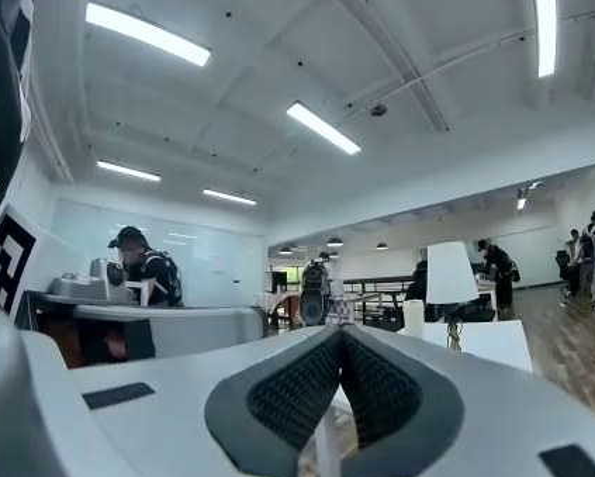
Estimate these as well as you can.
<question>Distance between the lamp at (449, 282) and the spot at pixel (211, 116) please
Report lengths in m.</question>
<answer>3.83 metres</answer>
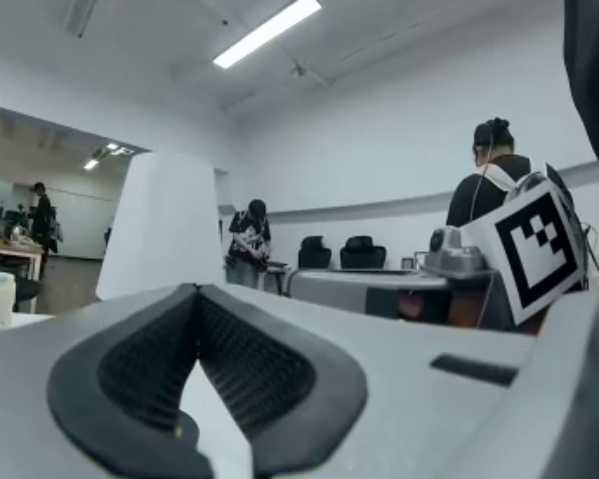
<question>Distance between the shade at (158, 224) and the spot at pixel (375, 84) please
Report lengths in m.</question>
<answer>3.23 metres</answer>
